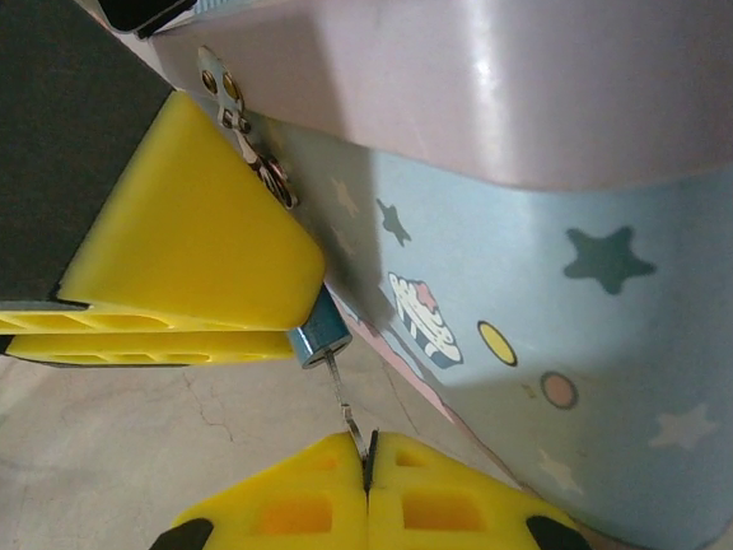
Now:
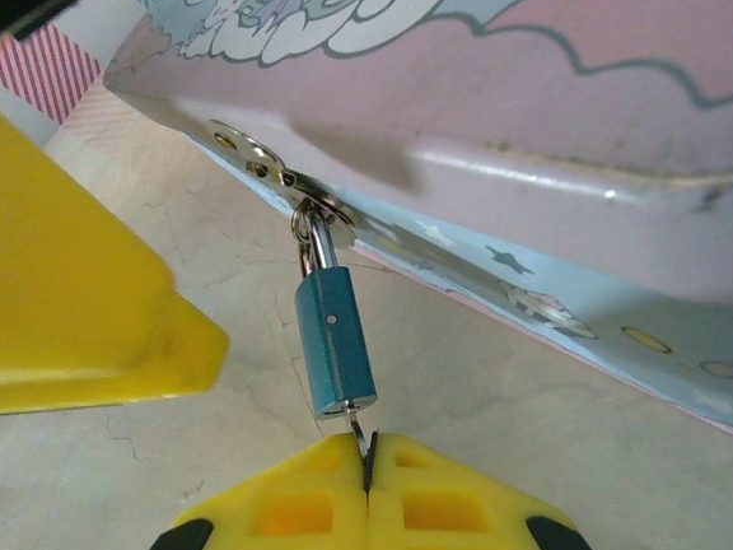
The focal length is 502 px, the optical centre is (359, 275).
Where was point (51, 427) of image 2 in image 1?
[142, 412]
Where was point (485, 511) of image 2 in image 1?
on the gripper
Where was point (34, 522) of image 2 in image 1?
[133, 493]
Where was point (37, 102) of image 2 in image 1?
hidden
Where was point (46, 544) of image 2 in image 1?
[147, 511]
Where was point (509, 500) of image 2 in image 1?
on the gripper
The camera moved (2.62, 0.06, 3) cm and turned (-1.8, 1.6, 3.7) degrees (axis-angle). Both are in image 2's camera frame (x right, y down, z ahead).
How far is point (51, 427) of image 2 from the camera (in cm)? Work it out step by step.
In image 1: (142, 412)
Lens distortion: small
Without the rotation = (142, 412) rotated by (1.8, -1.6, -3.7) degrees = (136, 411)
Parallax in x = 136 - 51 = 85 px
Pixels from centre = 136 - 359 = -223 px
Depth = (focal length · move right - pixels from centre · move ahead) / parallax = (502 · 2.62 - (-223) · 3) / 85 = (1315.24 - (-669)) / 85 = 1984.24 / 85 = 23.3 cm
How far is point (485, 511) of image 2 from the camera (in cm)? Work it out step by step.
In image 1: it moves with the camera, so can't triangulate
Depth by eye ≈ 6.5 cm
